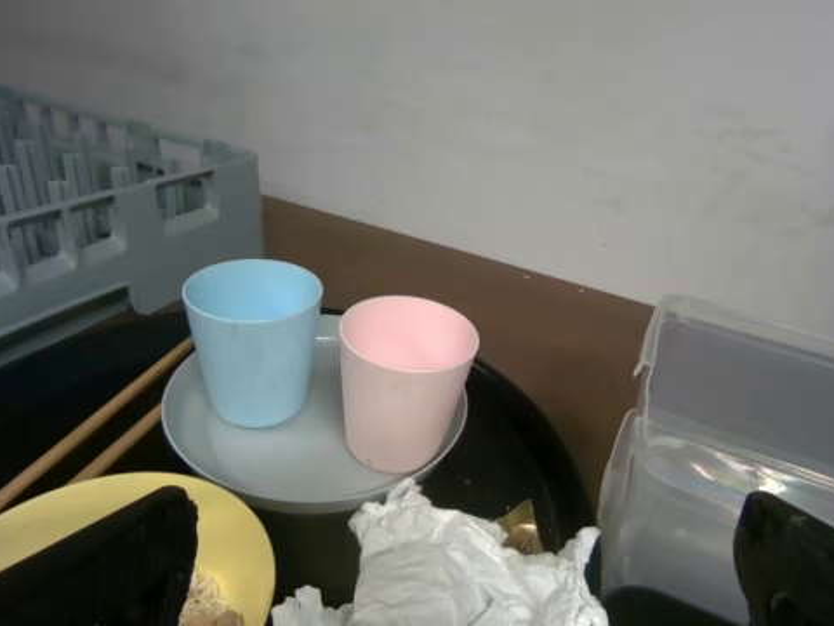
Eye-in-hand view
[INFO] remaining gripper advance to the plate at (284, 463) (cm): 19.0
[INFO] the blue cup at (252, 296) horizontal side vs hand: left
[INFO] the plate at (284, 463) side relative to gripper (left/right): left
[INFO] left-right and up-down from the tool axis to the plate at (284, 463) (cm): 10.6 to the left / 14.6 down
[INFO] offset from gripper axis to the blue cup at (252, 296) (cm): 13.3 to the left / 6.7 down
